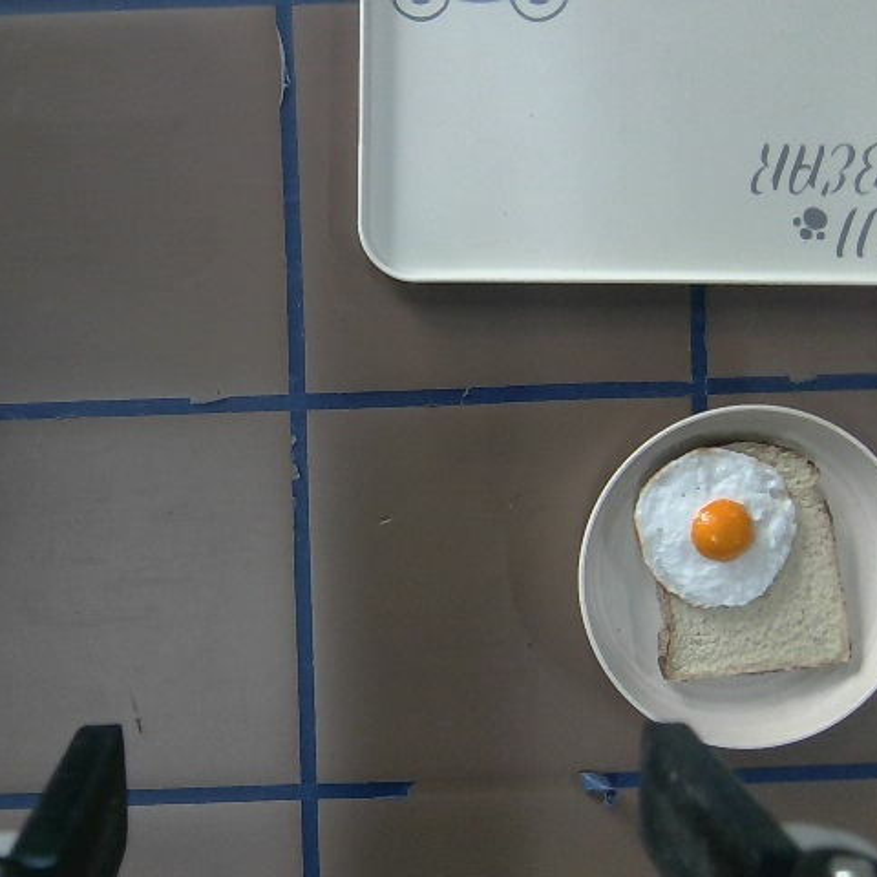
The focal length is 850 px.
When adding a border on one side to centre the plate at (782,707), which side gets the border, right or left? right
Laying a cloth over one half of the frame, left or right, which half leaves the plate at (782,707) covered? right
